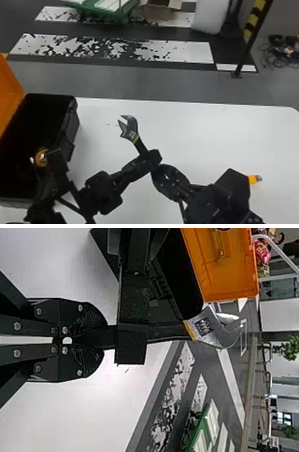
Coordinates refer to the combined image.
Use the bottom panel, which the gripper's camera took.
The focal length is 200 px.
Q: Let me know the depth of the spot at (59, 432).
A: Maybe 41.4 cm.
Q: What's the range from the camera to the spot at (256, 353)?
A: Somewhere near 774.7 cm.
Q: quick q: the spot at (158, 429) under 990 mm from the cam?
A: No.
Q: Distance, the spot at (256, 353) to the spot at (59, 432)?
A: About 859.1 cm apart.
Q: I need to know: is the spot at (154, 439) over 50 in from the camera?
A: Yes.
